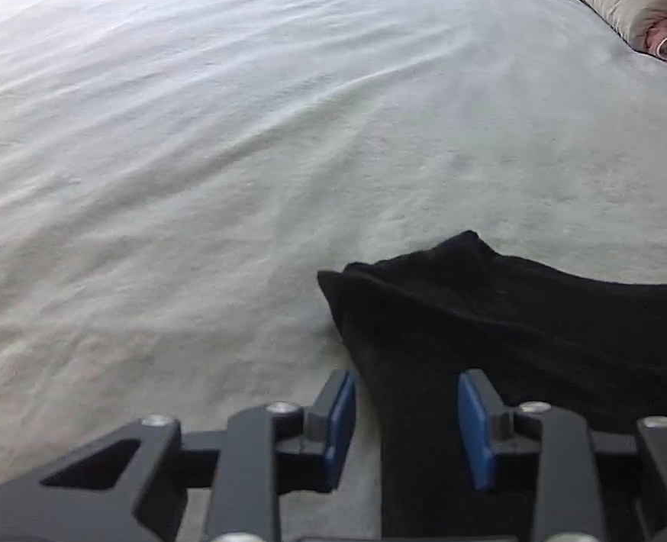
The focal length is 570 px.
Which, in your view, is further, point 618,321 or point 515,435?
point 618,321

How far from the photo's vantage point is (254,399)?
19.5 cm

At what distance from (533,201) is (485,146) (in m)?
0.073

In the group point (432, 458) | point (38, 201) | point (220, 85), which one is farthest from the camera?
point (220, 85)

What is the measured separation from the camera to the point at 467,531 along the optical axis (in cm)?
14.9

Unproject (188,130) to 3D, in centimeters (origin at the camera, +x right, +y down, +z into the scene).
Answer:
(-9.7, -9.0, 35.9)

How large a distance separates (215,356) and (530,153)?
0.265 metres

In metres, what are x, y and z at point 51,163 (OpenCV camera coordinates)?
(-0.176, -0.063, 0.317)

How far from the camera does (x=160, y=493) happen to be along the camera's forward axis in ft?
0.260

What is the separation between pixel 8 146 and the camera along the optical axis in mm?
333

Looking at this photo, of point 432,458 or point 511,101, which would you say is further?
point 511,101

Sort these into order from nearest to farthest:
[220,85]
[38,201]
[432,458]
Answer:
[432,458] < [38,201] < [220,85]

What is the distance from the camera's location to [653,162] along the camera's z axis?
1.222ft

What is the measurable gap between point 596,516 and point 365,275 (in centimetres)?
16.9

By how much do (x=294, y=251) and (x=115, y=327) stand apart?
91 mm

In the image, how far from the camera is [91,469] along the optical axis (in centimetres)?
8.0

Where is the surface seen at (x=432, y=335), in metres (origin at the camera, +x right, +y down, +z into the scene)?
(0.037, 0.025, 0.213)

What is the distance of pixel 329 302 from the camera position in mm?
224

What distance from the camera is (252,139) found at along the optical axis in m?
0.352

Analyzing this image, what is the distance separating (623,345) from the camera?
8.55 inches

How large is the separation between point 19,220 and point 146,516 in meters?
0.246

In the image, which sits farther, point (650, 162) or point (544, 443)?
point (650, 162)

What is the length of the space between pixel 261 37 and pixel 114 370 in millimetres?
437
